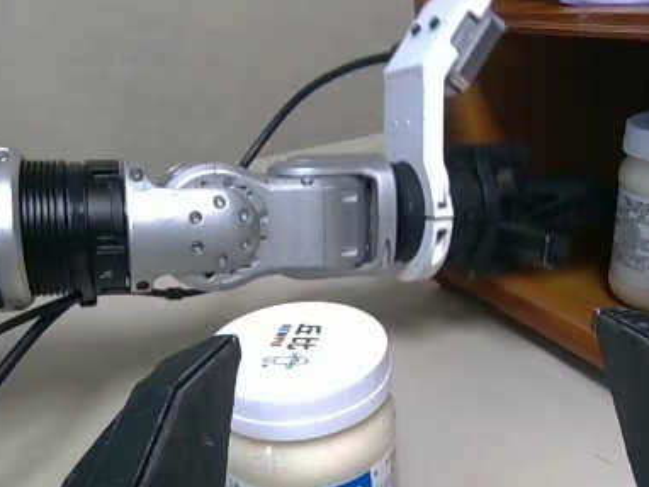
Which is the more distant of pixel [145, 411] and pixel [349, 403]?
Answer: pixel [349, 403]
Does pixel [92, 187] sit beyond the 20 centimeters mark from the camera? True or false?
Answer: true
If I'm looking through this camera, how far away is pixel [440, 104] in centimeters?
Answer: roughly 28.5 centimeters
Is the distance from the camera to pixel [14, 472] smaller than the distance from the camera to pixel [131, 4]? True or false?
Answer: true
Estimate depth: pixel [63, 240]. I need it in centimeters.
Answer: roughly 25.4 centimeters
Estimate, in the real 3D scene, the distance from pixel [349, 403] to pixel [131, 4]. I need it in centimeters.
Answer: roughly 93.1 centimeters
